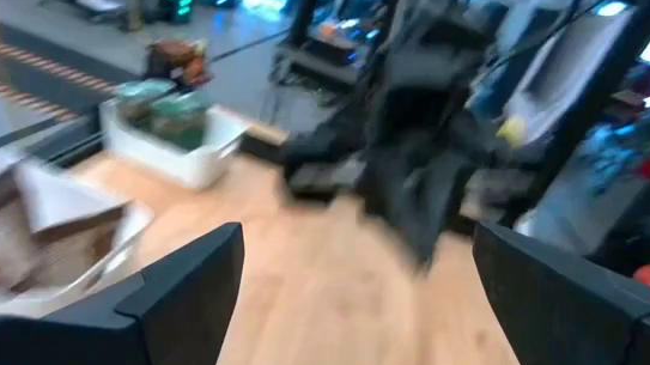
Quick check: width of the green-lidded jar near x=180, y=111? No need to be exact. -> 0.08m.
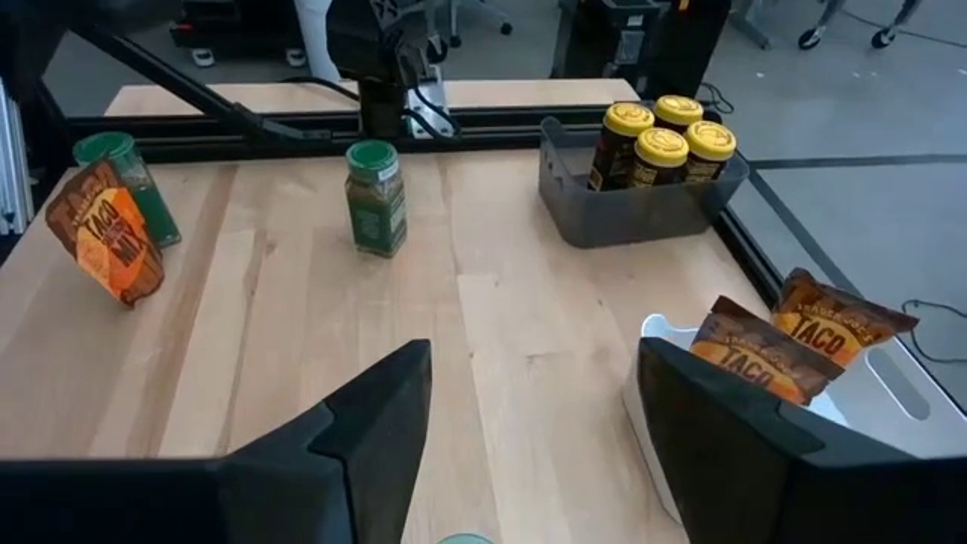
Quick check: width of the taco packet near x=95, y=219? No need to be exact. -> 0.06m.
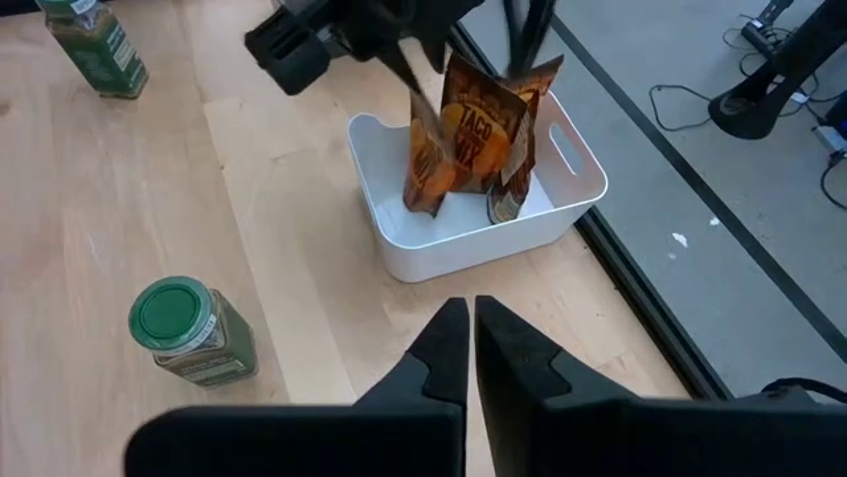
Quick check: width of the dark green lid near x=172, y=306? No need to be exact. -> 0.04m.
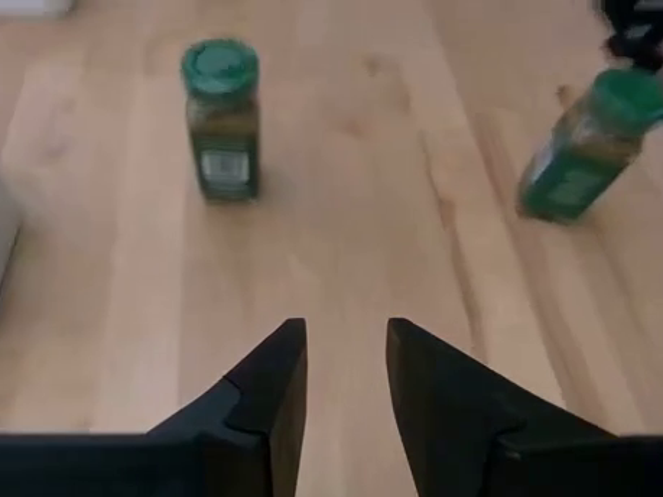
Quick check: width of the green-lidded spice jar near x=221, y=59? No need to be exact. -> 0.04m.
